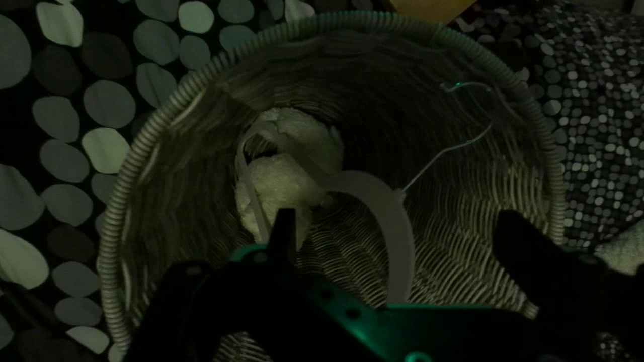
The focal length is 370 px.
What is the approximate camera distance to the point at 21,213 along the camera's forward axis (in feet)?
1.462

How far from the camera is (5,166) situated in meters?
0.429

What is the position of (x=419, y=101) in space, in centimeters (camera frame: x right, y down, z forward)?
(7.9, -6.7, 30.7)

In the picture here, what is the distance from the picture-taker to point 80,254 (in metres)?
0.472

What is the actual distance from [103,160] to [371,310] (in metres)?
0.452

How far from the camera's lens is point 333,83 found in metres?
0.355

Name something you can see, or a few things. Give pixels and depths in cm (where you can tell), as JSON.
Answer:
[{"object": "white hanger", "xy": [400, 246]}, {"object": "round wicker basket", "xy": [111, 241], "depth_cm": 19.2}]

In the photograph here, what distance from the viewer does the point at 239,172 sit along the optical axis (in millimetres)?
441

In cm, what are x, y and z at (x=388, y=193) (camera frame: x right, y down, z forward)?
(4.6, 0.8, 26.8)

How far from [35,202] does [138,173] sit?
1.180 feet

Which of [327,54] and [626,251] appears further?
[626,251]

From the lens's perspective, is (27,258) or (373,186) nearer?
(373,186)

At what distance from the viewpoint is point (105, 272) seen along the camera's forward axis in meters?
0.194

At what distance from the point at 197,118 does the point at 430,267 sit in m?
0.253

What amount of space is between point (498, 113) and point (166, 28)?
0.371m

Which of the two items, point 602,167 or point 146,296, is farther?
point 602,167

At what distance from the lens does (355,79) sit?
12.92 inches

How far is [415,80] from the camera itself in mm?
272
